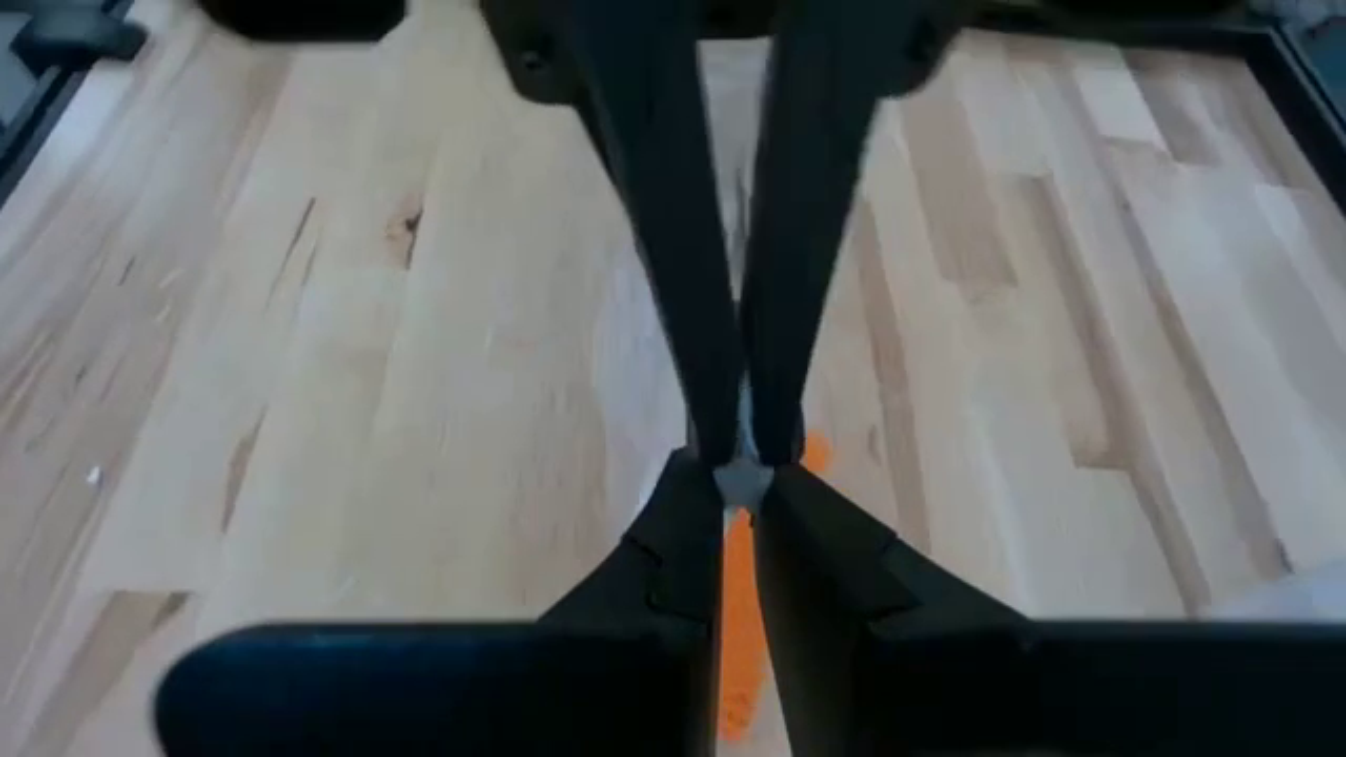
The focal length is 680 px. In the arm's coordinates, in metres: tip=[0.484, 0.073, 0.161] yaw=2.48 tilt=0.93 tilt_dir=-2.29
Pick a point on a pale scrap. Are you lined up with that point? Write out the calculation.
Pale scrap: pixel (735, 484)
Going straight down, the gripper lands at: (736, 489)
Offset right in the picture ≈ -0.003 m
Offset up in the picture ≈ -0.006 m
Picture right, in the arm's axes = (cos(yaw), sin(yaw)) = (cos(2.48), sin(2.48)) = (-0.789, 0.614)
Picture up, in the arm's axes = (-sin(yaw), cos(yaw)) = (-0.614, -0.789)
Move = offset right * picture right + offset up * picture up = -0.003 * (-0.789, 0.614) + (-0.006) * (-0.614, -0.789) = (0.006, 0.003) m
Goal = tip + move = (0.484, 0.073) + (0.006, 0.003) = (0.490, 0.076) m
Length of the move = sqrt(0.006^2 + 0.003^2) = 0.007 m
Lined up (within 0.02 m)? 0.007 < 0.02, so yes
